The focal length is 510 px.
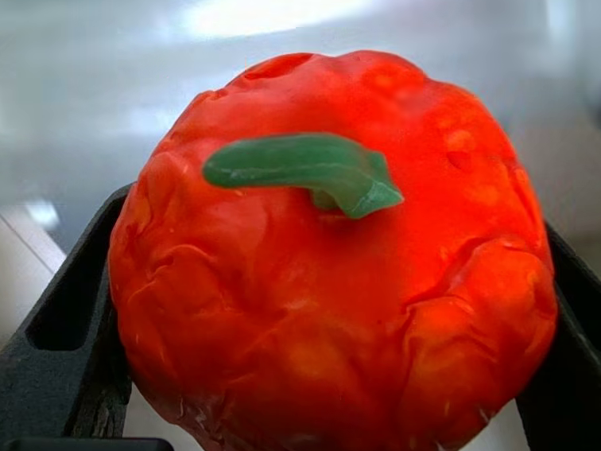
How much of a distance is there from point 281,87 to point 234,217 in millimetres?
28

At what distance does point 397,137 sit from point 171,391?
51 millimetres

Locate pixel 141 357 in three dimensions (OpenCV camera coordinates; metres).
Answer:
(-0.023, 0.019, 0.074)

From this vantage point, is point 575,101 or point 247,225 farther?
point 575,101

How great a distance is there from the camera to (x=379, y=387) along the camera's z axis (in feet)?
0.216

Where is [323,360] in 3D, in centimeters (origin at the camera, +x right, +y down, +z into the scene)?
(0.3, 1.7, 6.5)

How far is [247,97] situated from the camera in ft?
0.282

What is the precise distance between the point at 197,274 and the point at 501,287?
41mm

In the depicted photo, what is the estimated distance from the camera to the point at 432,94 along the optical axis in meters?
0.089

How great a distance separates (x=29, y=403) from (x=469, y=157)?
72 mm

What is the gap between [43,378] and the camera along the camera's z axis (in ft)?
0.227

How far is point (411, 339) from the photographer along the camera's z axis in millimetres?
66

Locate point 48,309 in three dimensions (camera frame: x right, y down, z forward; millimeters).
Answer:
(-41, 13, 81)

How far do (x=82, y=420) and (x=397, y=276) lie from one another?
4.7 cm

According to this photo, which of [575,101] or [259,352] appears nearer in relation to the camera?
[259,352]

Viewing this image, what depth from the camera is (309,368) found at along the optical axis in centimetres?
6.5

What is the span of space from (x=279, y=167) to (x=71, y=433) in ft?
0.144

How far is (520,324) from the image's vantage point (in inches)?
2.85

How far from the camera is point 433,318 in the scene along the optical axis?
6.7 cm

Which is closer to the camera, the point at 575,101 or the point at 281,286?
the point at 281,286

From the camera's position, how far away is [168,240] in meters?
0.073
